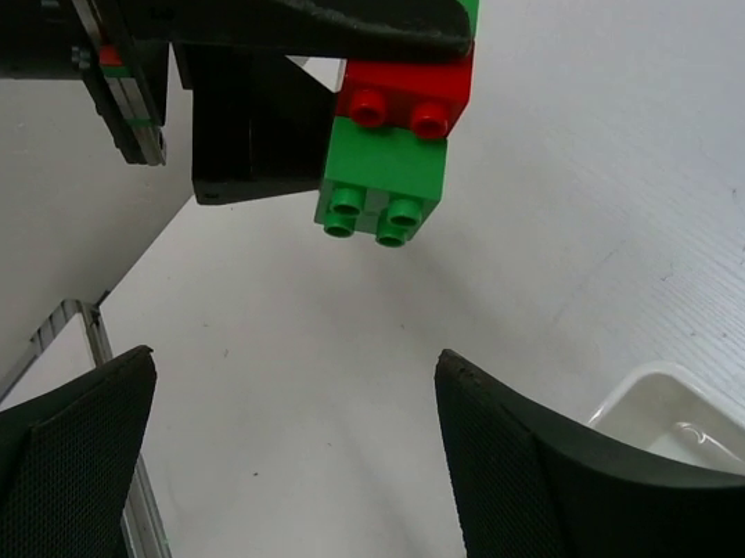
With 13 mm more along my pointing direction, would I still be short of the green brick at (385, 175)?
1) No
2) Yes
2

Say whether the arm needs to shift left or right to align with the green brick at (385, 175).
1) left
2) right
2

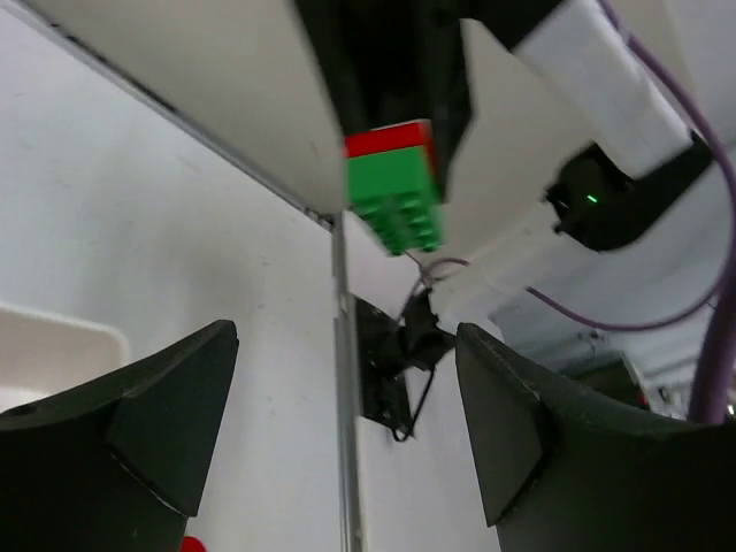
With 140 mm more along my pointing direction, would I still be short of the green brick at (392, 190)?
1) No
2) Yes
1

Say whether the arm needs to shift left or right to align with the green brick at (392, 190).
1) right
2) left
1

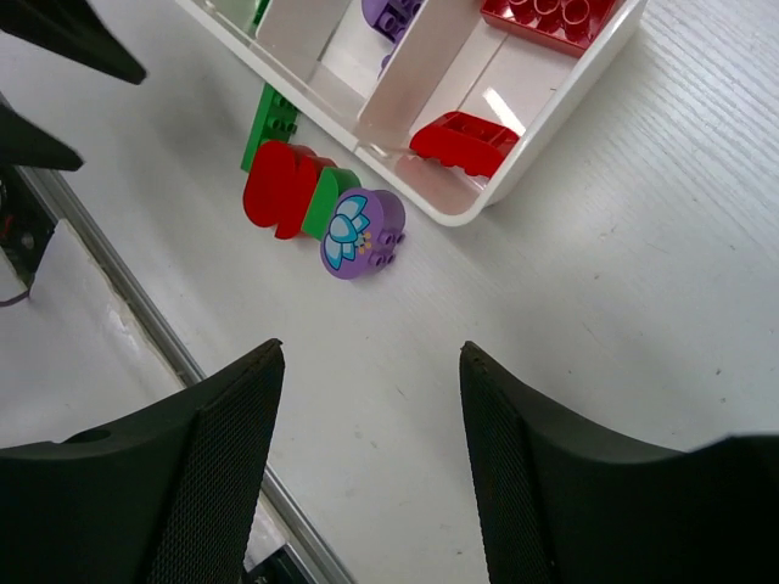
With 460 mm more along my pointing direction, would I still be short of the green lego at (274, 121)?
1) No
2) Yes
1

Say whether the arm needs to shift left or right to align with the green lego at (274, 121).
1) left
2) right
1

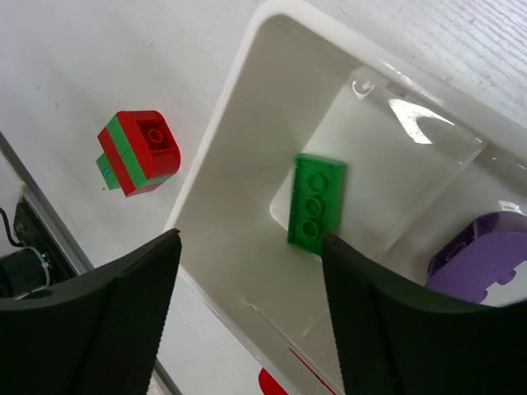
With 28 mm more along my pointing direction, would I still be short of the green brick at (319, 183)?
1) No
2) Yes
2

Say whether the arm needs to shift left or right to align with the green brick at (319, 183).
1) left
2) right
2

